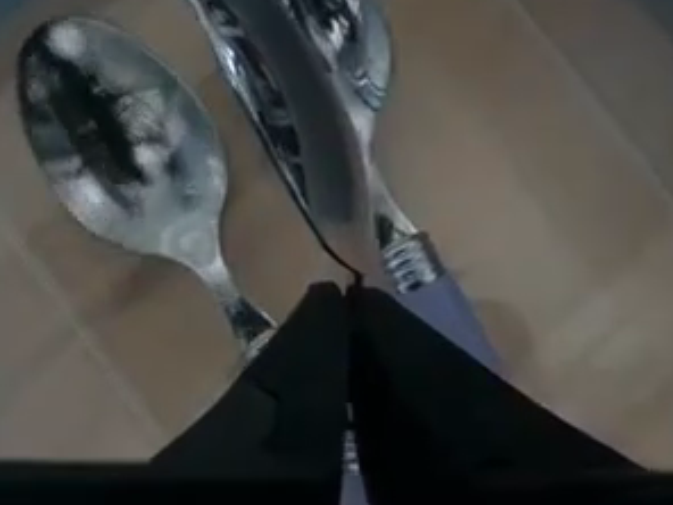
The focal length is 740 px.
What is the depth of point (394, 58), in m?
0.153
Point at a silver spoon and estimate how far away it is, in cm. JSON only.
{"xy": [117, 123], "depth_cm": 13.8}
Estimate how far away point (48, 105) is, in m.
0.138
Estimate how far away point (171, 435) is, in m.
0.152
